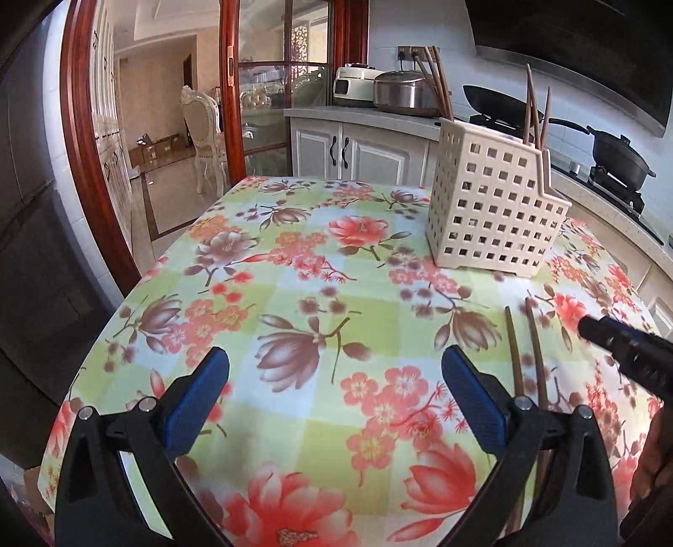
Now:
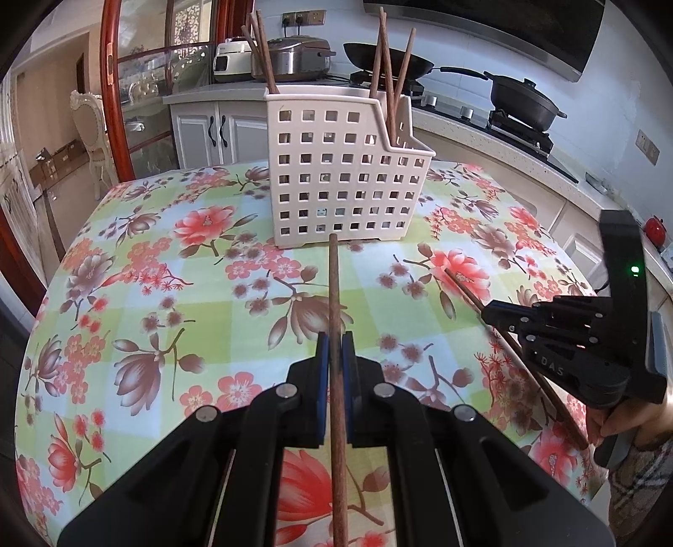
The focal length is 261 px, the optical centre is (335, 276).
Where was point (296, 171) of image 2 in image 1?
[473, 198]
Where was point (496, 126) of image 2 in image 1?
[597, 182]
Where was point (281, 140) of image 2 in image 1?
[468, 168]
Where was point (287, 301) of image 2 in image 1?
[448, 312]
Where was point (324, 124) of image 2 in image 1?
[501, 163]
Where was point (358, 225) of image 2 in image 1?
[505, 258]
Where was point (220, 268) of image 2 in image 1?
[383, 271]
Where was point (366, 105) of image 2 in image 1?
[533, 154]
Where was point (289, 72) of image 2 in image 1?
[411, 106]
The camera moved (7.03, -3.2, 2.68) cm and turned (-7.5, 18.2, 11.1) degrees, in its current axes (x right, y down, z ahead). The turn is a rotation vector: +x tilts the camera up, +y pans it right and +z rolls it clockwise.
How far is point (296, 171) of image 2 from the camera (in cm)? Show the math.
In image 1: (473, 198)
Lens distortion: too large to triangulate
Depth by eye: about 19.4 cm
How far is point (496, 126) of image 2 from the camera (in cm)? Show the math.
In image 1: (597, 182)
Lens distortion: too large to triangulate
Depth by eye: about 56.0 cm
